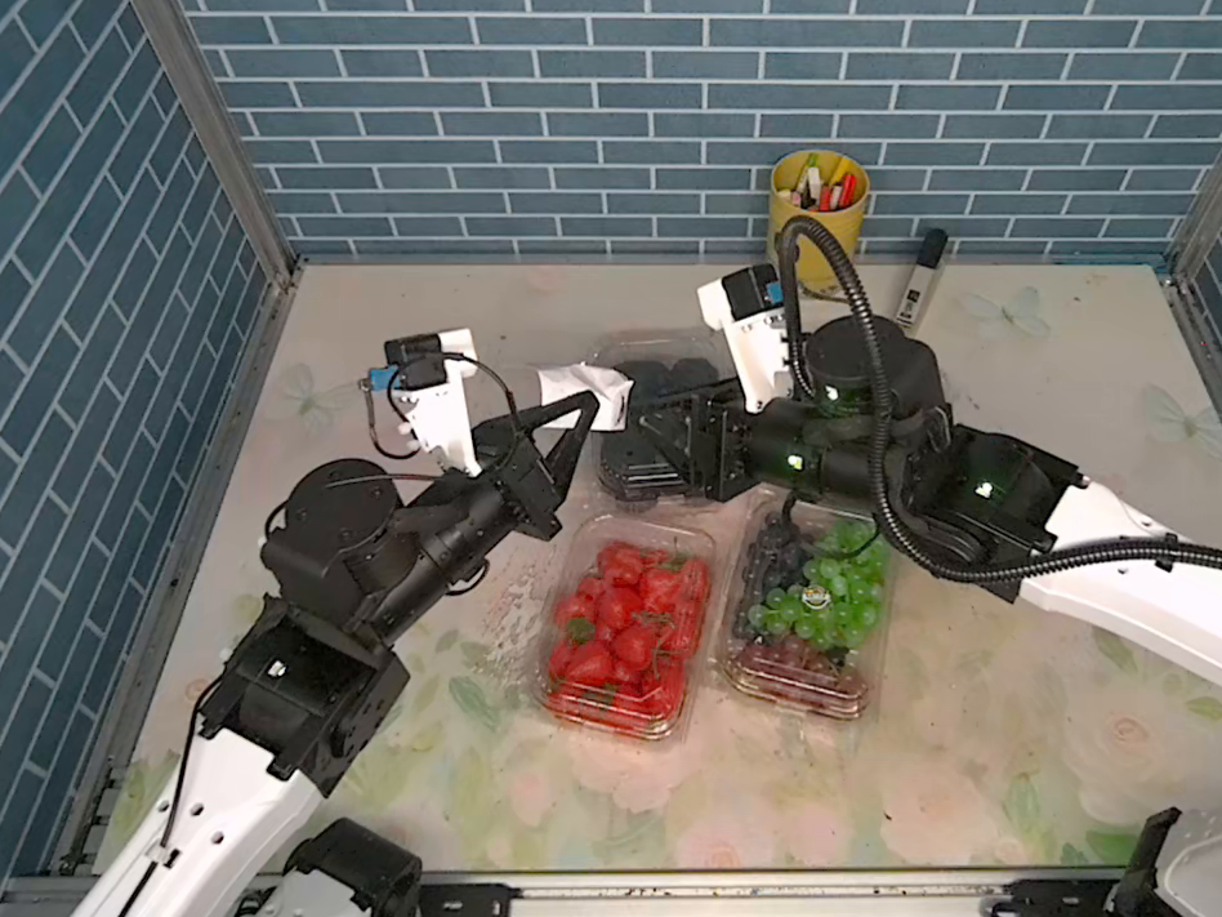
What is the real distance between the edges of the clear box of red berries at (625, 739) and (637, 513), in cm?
22.3
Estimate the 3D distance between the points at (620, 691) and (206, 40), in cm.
81.1
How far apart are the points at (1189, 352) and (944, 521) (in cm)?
80.1
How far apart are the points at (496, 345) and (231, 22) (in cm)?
44.8
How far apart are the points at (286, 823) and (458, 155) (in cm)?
81.0
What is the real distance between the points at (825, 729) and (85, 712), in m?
0.681
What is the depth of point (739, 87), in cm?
107.1
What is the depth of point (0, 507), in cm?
76.7
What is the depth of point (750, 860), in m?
0.790
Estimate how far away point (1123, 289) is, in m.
1.235
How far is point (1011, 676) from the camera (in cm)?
89.4
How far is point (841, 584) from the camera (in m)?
0.859
